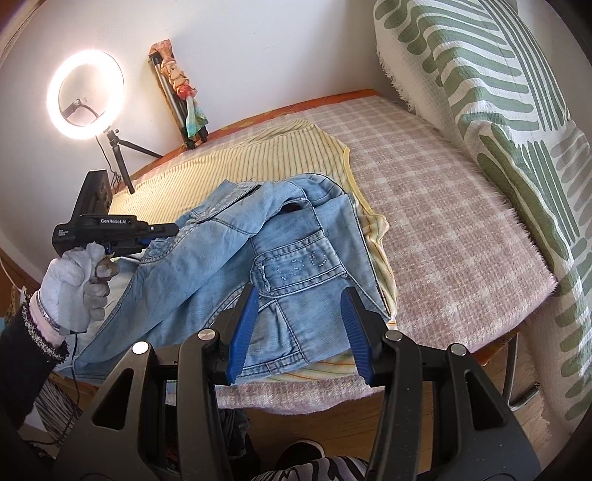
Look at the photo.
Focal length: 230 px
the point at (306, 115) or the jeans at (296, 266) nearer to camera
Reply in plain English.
The jeans at (296, 266), I think.
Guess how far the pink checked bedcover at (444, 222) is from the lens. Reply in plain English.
Approximately 23.5 cm.
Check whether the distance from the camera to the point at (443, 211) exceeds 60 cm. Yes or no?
no
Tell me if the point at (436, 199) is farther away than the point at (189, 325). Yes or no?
yes
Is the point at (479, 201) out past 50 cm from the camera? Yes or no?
no
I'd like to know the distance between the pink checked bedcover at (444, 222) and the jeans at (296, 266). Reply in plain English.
About 18.4 cm apart.
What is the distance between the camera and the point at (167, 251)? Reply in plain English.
The point at (167, 251) sits about 24.1 cm away.
